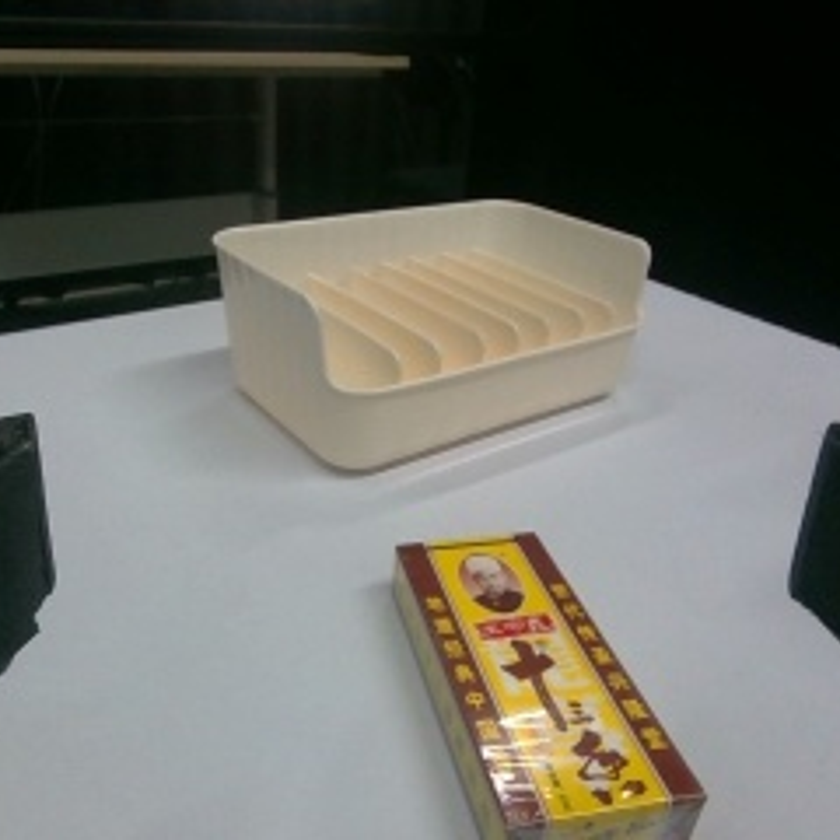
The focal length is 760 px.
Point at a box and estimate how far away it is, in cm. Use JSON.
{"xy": [575, 771], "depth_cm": 21.2}
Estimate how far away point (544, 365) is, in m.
0.41
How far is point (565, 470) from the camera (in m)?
0.40
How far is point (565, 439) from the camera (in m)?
0.43
